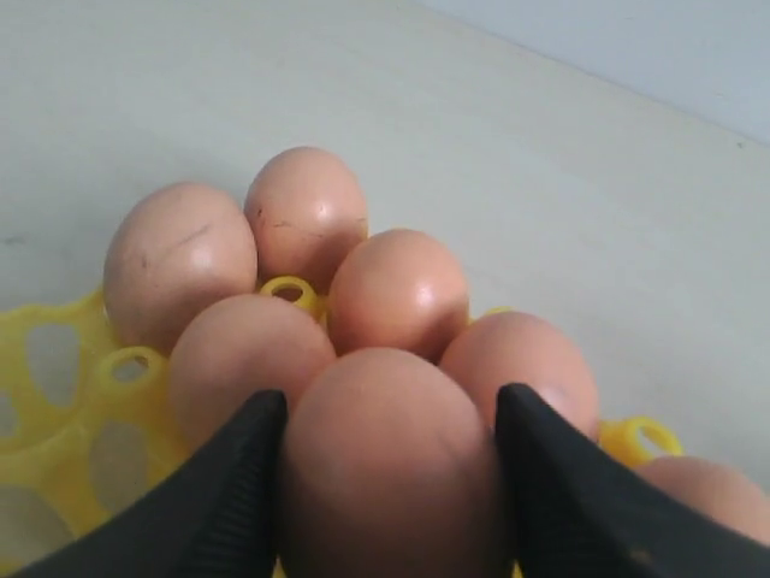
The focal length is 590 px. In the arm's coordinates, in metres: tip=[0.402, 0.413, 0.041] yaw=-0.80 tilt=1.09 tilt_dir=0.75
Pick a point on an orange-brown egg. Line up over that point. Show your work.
Orange-brown egg: at (385, 471)
Going straight down, the gripper lands at: (390, 431)
Error right in the picture ≈ -0.003 m
Error up in the picture ≈ -0.019 m
Picture right, in the arm's axes = (cos(yaw), sin(yaw)) = (cos(-0.80), sin(-0.80)) = (0.697, -0.717)
Picture up, in the arm's axes = (-sin(yaw), cos(yaw)) = (0.717, 0.697)
Move = error right × picture right + error up × picture up = -0.003 × (0.697, -0.717) + (-0.019) × (0.717, 0.697) = (-0.016, -0.011) m
Goal = tip + move = (0.402, 0.413) + (-0.016, -0.011) = (0.386, 0.402) m
Distance to move = √((-0.016)² + (-0.011)²) = 0.019 m
Lined up already (within 0.02 m)? 0.019 < 0.02, so yes
